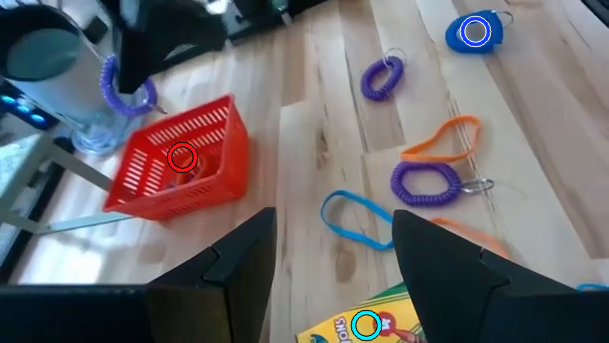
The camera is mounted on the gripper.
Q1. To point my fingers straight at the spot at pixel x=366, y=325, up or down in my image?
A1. Down.

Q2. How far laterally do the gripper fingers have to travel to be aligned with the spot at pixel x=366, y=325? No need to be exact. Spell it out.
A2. Right three centimetres.

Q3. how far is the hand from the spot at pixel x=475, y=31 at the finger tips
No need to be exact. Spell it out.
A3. Thirty-two centimetres.

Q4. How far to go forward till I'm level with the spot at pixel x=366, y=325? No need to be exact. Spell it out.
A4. Six centimetres.

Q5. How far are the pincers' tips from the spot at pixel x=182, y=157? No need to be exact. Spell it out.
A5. Thirty-four centimetres.

